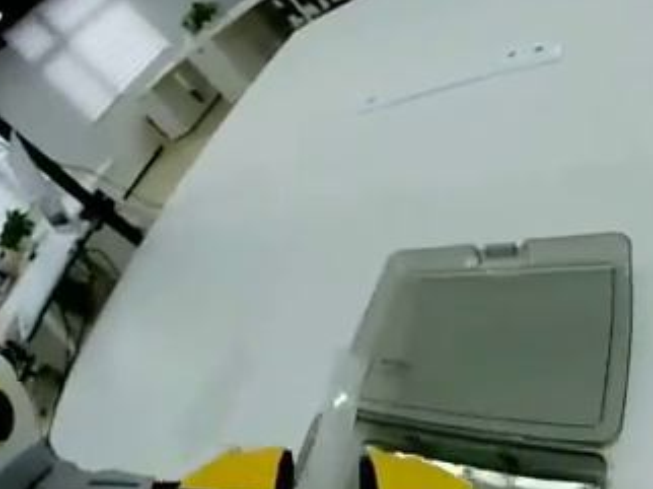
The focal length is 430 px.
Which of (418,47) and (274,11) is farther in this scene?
(274,11)

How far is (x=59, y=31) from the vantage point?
3843mm

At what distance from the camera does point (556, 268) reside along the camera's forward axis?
0.217 m

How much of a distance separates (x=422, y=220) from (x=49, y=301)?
0.694 meters

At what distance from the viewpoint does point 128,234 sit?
0.963 meters

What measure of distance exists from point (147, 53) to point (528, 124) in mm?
5299

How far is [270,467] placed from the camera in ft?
0.288

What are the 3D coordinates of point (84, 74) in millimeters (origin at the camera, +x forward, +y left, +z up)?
(4088, 2772, 1982)

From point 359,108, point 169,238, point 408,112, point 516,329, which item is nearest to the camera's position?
point 516,329

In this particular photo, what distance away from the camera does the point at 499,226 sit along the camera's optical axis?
0.291m

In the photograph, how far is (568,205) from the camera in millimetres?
262

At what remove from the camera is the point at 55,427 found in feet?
1.874

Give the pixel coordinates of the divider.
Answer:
[325,445]

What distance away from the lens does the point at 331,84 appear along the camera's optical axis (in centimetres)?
66.8

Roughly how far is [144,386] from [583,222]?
0.477 meters

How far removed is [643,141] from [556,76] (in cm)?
13.4

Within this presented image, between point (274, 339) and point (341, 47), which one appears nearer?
point (274, 339)

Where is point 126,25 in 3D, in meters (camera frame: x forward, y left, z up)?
(4.328, 2.417, 2.687)
